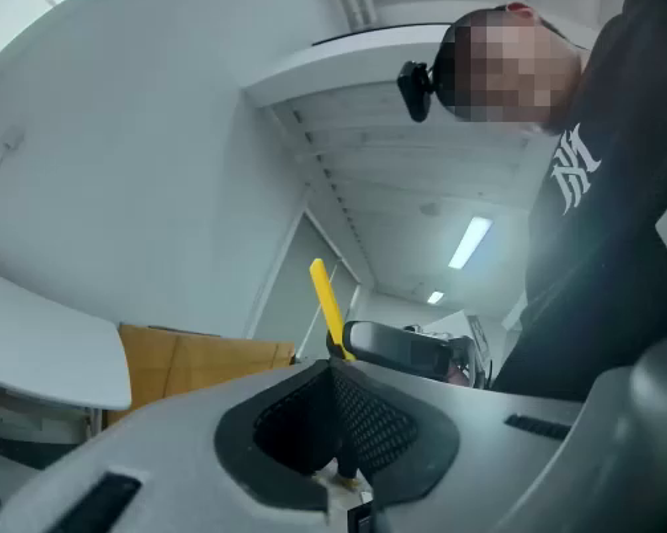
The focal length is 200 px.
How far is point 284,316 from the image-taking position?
2.678 meters

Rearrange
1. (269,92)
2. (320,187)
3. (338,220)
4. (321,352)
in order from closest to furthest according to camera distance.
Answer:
(269,92)
(320,187)
(338,220)
(321,352)

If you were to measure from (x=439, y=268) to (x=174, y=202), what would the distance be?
11.933 feet

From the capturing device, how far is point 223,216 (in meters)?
1.274

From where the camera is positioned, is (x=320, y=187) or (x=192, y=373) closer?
(x=192, y=373)

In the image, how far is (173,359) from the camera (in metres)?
0.994

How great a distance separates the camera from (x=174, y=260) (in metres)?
1.020

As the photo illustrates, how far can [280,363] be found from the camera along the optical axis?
224.5 cm

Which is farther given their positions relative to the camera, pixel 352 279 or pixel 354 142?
pixel 352 279

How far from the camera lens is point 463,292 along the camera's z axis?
386.1cm

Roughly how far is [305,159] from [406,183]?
1.012 meters

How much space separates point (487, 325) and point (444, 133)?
185.94 inches

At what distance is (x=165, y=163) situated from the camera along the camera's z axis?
2.681ft

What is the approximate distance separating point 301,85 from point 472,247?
205.5 centimetres

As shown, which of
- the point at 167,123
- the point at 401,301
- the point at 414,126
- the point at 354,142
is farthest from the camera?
the point at 401,301

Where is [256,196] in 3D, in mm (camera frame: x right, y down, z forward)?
(-621, -568, 1499)

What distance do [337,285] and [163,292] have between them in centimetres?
322.7

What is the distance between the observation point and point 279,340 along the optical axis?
2.706m

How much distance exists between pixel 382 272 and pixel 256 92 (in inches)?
161.35

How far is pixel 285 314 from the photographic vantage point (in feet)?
8.866

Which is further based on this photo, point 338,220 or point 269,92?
point 338,220

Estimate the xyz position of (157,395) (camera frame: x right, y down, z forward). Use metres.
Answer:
(-1.114, 0.854, 0.885)

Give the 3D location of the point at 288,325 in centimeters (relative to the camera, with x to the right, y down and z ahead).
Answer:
(-65.3, 87.3, 282.9)
